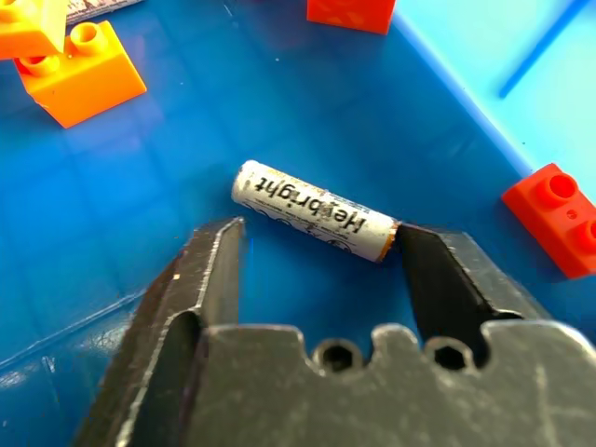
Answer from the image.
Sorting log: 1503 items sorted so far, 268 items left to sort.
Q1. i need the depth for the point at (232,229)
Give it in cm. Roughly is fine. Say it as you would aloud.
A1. ten centimetres

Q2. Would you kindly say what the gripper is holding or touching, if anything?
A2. A small white battery with dark lettering is at the gripper's fingertips, though it isn't clear whether it is firmly held.

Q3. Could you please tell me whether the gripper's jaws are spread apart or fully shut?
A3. The gripper's jaws are spread apart.

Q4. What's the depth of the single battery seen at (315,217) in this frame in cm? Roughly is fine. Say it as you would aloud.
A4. ten centimetres

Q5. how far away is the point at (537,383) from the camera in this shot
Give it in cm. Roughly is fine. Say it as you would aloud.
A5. five centimetres

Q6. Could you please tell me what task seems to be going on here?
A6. Picking up a battery

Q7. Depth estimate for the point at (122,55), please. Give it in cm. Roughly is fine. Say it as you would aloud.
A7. twelve centimetres

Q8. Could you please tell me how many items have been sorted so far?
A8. So far, 1503 items have been sorted.

